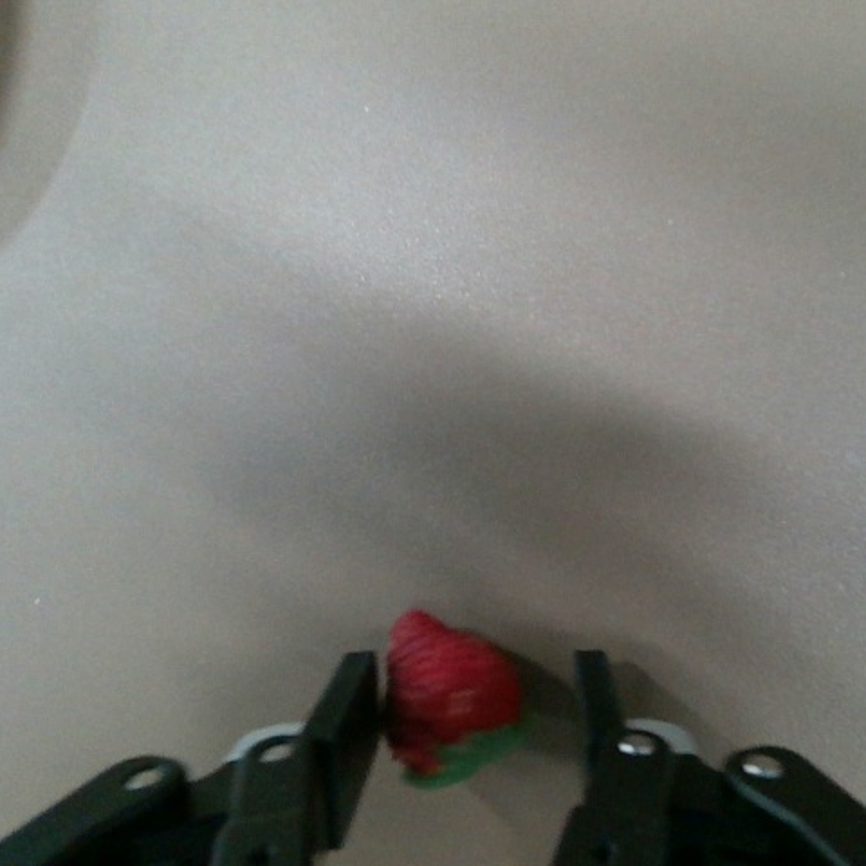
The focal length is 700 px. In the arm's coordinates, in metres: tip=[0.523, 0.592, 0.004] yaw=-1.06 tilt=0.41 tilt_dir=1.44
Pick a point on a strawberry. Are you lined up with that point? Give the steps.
Strawberry: pixel (448, 693)
Where the gripper would land: (474, 689)
Error right in the picture ≈ 0.004 m
Error up in the picture ≈ 0.005 m
Picture right, in the arm's axes = (cos(yaw), sin(yaw)) = (cos(-1.06), sin(-1.06)) = (0.489, -0.872)
Picture up, in the arm's axes = (-sin(yaw), cos(yaw)) = (0.872, 0.489)
Move = error right × picture right + error up × picture up = 0.004 × (0.489, -0.872) + 0.005 × (0.872, 0.489) = (0.006, -0.001) m
Target = tip + move = (0.523, 0.592) + (0.006, -0.001) = (0.529, 0.591) m
Distance to move = √(0.006² + (-0.001)²) = 0.006 m
Lined up (within 0.02 m)? 0.006 < 0.02, so yes
